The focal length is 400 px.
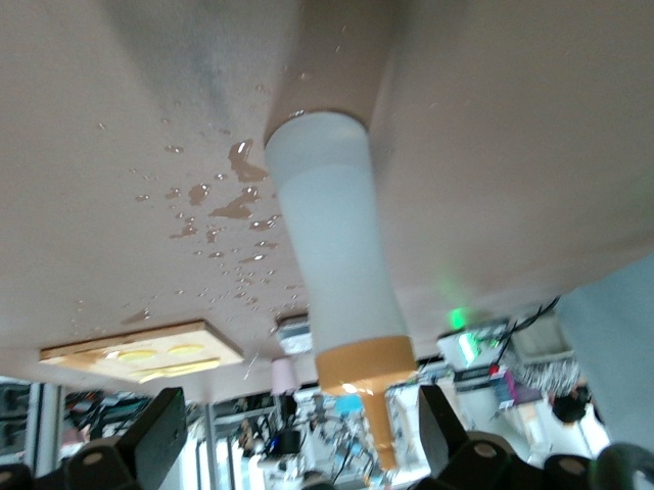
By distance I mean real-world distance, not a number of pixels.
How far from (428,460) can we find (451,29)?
0.659 ft

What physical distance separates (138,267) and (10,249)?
0.10 metres

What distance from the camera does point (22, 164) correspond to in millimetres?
232

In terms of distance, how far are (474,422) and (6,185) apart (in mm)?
1278

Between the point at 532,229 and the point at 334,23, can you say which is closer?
the point at 334,23

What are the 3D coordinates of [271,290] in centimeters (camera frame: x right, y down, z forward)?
(-7.8, 5.9, 53.2)

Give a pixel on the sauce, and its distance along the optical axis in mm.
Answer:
(338, 255), 204 mm

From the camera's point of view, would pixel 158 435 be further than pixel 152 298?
No

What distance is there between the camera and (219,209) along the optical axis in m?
0.32

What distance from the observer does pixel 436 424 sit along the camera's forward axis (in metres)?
0.12

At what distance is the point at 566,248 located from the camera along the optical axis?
0.63 metres

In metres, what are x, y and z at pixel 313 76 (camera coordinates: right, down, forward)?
(-0.009, -0.093, 0.215)

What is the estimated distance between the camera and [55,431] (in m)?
0.73

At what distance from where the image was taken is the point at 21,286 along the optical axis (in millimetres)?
375

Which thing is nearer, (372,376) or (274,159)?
(372,376)

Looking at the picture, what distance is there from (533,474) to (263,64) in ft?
0.66

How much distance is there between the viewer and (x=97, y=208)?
0.29m

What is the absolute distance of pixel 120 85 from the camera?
0.641 ft
